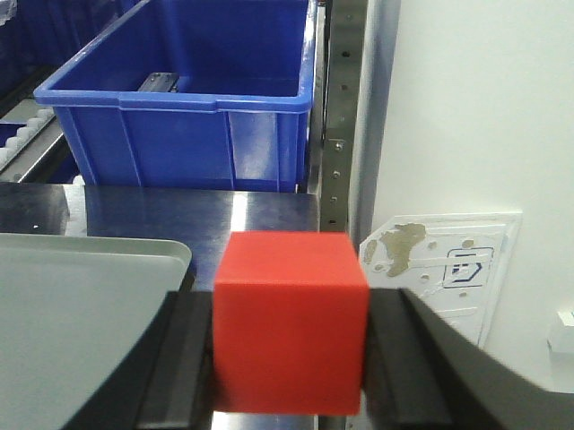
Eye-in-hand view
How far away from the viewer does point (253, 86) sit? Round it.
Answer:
Approximately 0.95 m.
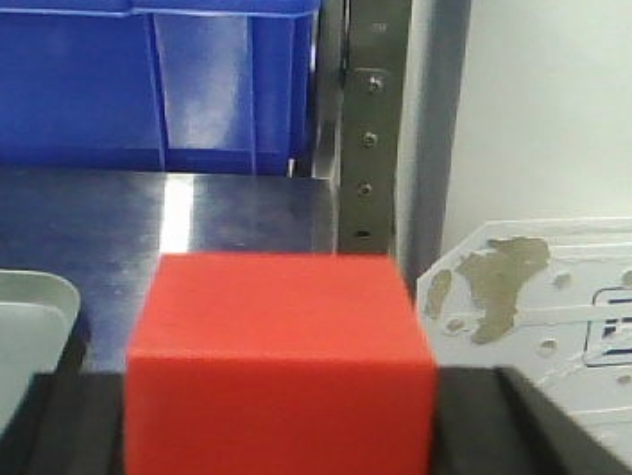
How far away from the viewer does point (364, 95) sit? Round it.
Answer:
Approximately 0.72 m.
